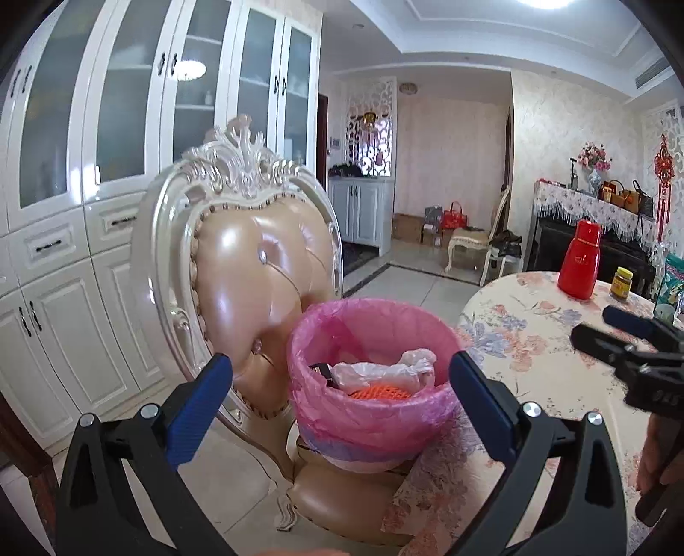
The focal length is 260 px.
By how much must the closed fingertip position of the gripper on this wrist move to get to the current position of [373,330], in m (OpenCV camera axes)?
(0.059, 0.053, 0.339)

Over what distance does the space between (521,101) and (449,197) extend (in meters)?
2.11

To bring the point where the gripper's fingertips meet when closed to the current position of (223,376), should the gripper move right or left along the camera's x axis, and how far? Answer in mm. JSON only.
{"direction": "left", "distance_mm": 50}

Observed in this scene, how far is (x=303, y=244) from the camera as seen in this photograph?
1.559ft

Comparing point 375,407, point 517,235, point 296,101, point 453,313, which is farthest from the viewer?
point 517,235

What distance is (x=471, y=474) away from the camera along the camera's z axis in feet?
0.63

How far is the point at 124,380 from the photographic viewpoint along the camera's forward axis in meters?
0.90

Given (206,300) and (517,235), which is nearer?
(206,300)

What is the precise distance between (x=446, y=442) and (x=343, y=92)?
4.06 metres

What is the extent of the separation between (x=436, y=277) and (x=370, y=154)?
1.89 meters

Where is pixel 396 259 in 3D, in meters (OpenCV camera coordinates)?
(0.711, -0.286, 3.355)

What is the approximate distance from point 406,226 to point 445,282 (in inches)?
66.16

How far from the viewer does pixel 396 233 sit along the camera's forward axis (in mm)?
4189

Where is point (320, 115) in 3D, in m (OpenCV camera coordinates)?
(-0.261, -2.145, 2.928)

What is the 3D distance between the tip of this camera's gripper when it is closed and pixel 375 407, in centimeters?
15.2

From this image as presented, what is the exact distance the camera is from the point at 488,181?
11.106ft

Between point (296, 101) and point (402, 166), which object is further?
point (402, 166)

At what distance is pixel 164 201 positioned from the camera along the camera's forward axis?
0.22 m

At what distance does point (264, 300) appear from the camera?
1.165 ft

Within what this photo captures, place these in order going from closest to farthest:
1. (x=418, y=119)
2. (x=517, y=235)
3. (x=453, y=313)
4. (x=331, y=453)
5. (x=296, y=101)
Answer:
(x=331, y=453) → (x=296, y=101) → (x=453, y=313) → (x=517, y=235) → (x=418, y=119)

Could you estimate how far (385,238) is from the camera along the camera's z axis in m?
3.46

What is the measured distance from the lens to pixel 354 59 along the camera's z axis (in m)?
2.39

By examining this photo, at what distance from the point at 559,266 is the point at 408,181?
2916mm

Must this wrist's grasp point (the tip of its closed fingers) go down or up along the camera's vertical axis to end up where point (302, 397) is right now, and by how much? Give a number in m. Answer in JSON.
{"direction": "down", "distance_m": 0.104}

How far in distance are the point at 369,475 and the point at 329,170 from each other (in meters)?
3.54

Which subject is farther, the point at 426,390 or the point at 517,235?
the point at 517,235

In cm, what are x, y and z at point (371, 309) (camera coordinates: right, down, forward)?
(5.3, 4.9, 45.5)
